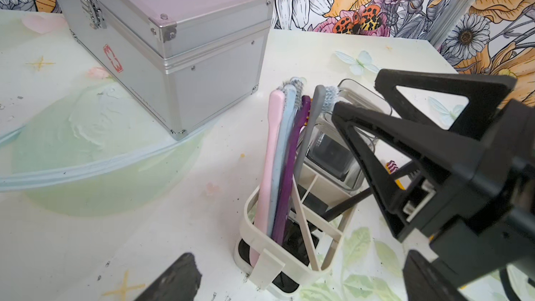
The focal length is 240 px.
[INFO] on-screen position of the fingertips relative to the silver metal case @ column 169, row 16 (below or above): Below
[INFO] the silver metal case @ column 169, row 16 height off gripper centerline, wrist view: Up: 75 millimeters
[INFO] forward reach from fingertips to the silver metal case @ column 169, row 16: 182 millimeters
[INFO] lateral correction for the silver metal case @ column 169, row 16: Left
